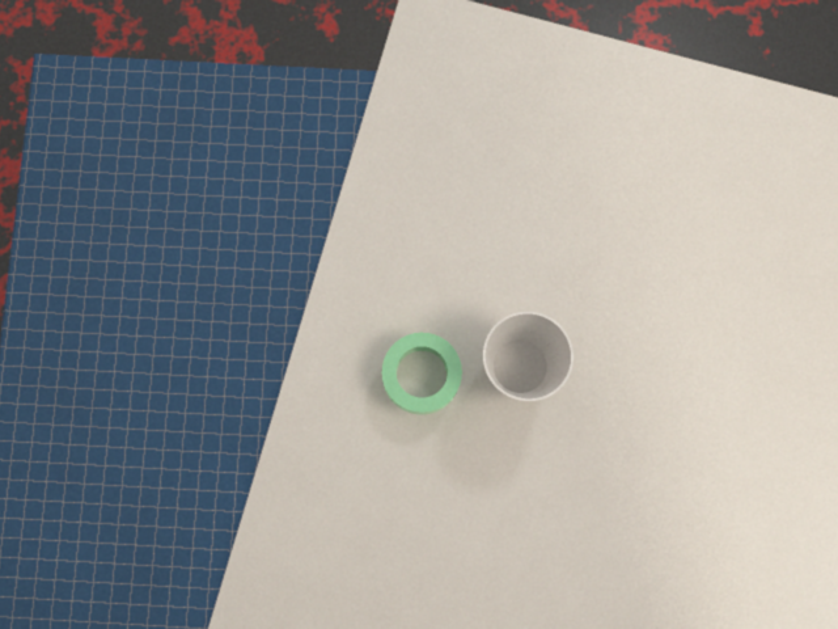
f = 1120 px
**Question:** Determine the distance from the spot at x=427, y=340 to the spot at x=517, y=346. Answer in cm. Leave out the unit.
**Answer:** 6.0

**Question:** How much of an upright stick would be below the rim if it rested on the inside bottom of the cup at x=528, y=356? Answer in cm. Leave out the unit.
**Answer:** 4.8

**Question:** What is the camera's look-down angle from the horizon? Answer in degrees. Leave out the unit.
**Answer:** 80

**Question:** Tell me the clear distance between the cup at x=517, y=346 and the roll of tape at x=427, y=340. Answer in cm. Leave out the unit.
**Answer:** 1.6

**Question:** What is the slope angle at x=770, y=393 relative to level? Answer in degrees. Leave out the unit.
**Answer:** 0

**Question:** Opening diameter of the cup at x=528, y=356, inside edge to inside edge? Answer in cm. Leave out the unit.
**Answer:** 5.1

